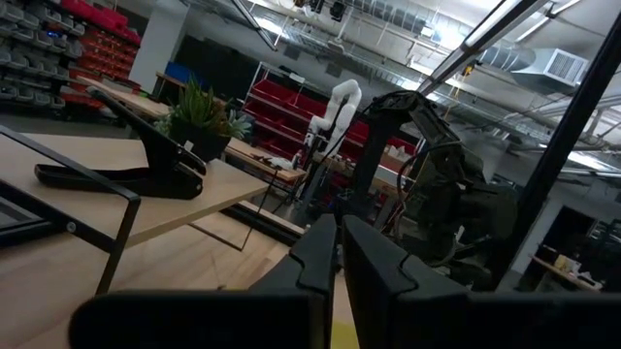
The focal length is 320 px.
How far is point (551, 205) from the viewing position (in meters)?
4.256

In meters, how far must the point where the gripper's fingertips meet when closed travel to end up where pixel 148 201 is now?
0.267

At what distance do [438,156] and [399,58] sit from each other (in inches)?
152.53

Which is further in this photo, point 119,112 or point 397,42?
point 397,42

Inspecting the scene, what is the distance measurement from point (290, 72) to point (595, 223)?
4.640 metres

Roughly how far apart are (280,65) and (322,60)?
1.994 ft

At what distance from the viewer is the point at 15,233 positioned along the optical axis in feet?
1.266

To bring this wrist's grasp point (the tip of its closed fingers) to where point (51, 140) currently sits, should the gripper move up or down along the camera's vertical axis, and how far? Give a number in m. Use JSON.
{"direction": "up", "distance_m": 0.060}

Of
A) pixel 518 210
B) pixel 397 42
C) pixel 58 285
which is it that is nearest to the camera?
pixel 58 285

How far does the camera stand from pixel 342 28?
4.123 meters

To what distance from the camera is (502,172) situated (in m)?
4.395

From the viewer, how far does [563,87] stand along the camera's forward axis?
327.4 cm

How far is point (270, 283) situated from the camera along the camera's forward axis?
6.1 cm

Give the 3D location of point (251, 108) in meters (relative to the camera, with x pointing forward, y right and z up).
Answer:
(3.998, -0.777, 0.888)

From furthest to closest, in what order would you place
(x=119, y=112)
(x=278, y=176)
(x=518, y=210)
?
(x=278, y=176), (x=518, y=210), (x=119, y=112)

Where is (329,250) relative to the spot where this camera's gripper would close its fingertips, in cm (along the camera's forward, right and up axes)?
(-3.3, -0.6, 0.1)

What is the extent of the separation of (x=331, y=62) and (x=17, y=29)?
3386mm

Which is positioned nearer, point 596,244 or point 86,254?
point 86,254

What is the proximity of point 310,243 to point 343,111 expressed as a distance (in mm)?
2293

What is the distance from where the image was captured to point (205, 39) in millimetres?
4474

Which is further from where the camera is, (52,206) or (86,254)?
(86,254)

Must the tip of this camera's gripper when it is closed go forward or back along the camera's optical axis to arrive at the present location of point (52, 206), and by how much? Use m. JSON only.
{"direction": "forward", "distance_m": 0.123}

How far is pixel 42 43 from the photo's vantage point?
3031mm

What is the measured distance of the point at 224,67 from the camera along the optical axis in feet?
14.687

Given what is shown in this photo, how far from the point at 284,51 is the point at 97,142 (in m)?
4.503

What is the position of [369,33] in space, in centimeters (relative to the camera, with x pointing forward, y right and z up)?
(408.5, 73.5, 188.8)

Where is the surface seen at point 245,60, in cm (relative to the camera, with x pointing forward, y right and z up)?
(447.9, -95.6, 167.8)
